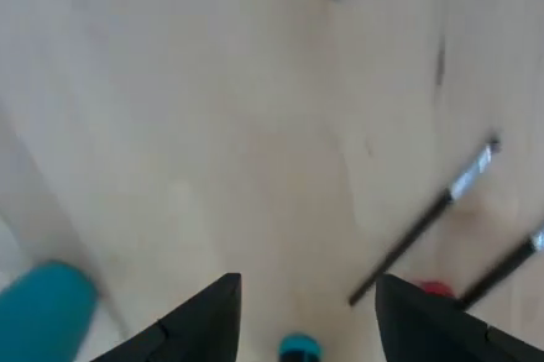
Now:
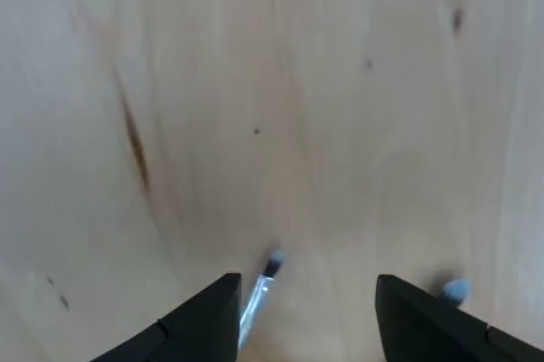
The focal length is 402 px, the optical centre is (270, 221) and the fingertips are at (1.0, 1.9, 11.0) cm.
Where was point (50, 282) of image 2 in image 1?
[364, 140]
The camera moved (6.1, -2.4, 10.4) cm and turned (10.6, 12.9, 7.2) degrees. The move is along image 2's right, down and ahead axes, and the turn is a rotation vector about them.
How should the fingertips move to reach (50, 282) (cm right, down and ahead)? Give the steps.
In image 1: (364, 140)
Lens distortion: small
With the camera's turn undone = (364, 140) rotated by (-10.6, -12.9, -7.2) degrees = (265, 212)
Parallax in x = 265 − 50 = 215 px
Pixels from centre = 265 − 270 = -5 px
Depth = (focal length × move right − pixels from centre × move ahead) ÷ parallax = (402 × 6.1 − (-5) × 10.4) ÷ 215 = (2452.2 − (-52)) ÷ 215 = 2504.2 ÷ 215 = 11.6 cm
Right of the camera = (x − centre x) × depth ÷ focal length = (50 − 270) × 11.6 ÷ 402 = -6.3 cm
Down from the camera = (y − centre y) × depth ÷ focal length = (282 − 221) × 11.6 ÷ 402 = 1.8 cm
Offset = (right, down, depth) − fingertips = (-6.3, 1.8, 11.6) − (1.0, 1.9, 11.0) = (-7.3, -0.1, 0.6) cm
If I closed now, would that point be between the fingertips? no
